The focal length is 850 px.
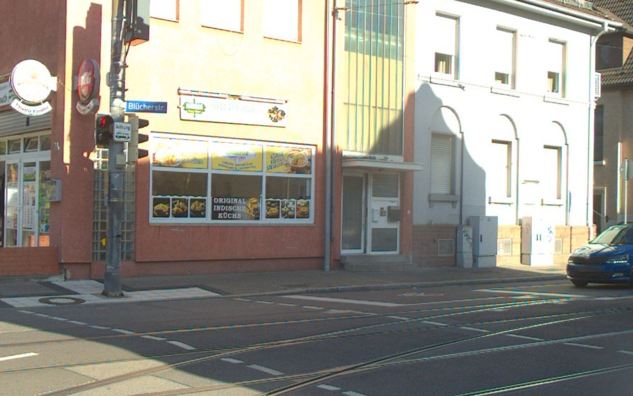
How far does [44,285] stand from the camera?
634 inches

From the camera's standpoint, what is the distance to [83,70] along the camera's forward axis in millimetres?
16271

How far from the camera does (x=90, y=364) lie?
820 cm

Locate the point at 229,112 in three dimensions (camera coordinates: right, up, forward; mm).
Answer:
(-1941, 1817, 18901)

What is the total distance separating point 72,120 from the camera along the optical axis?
54.3 feet

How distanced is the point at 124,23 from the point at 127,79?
87.1 inches

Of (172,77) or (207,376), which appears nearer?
(207,376)

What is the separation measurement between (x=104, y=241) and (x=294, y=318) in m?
6.49

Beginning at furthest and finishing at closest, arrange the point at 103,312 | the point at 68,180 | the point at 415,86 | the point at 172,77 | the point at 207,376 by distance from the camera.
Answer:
the point at 415,86
the point at 172,77
the point at 68,180
the point at 103,312
the point at 207,376

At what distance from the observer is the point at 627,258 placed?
18.9m

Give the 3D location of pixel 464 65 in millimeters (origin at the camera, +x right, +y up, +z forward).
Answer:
(4181, 3567, 24201)

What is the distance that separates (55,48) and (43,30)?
0.84 m

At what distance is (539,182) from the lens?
27.5 meters

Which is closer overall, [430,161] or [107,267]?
[107,267]

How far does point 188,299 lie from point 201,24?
20.3 feet

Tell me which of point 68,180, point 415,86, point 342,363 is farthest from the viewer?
point 415,86

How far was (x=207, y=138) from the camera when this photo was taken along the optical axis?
18680mm

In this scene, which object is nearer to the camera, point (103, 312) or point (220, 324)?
point (220, 324)

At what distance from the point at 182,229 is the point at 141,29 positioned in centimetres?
461

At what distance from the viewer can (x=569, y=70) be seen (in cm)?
2760

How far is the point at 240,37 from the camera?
19193 millimetres

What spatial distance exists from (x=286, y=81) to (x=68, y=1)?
5540 millimetres

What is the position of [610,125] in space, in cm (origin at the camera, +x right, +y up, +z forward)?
(1275, 301, 3724)
